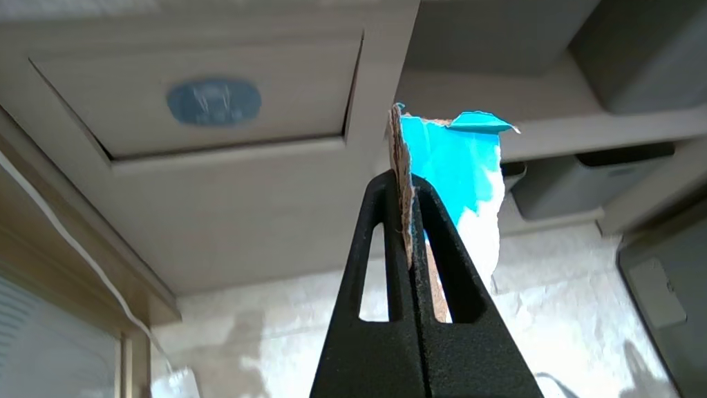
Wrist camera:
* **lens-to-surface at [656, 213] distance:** 110.9 cm
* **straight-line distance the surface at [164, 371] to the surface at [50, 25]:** 84.2 cm
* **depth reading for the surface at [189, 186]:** 64.2 cm
